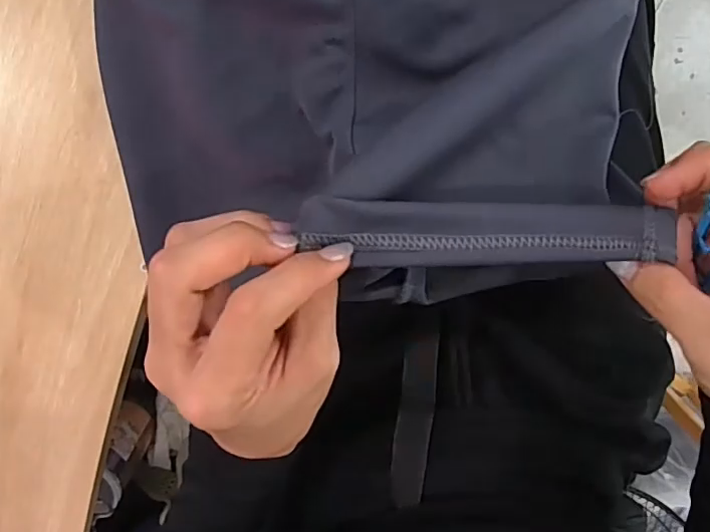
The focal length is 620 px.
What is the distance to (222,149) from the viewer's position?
0.36 metres

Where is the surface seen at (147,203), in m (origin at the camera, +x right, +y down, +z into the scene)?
(-0.131, -0.040, 0.373)

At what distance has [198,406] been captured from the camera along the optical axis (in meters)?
0.24

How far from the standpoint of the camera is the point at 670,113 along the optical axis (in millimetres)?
1090

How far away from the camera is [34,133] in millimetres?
367

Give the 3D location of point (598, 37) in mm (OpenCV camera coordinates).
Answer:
(120, -115, 277)

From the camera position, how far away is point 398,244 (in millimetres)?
258

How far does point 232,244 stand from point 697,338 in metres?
0.20

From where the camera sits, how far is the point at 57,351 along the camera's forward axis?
0.43m

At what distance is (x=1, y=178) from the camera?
380mm

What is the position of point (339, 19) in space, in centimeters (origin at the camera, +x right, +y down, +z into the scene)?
(-0.9, -13.0, 30.8)

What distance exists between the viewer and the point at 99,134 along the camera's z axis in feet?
1.20

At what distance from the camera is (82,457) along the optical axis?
47.0 cm
